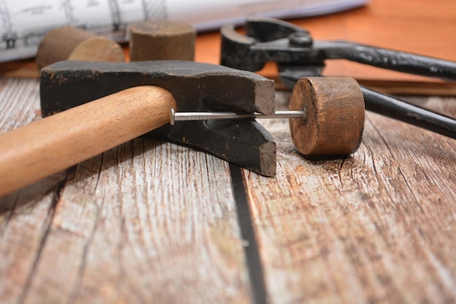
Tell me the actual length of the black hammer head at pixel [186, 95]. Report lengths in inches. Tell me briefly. It's 4.1 inches long.
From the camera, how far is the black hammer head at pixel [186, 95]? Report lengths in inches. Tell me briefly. Approximately 14.1 inches.
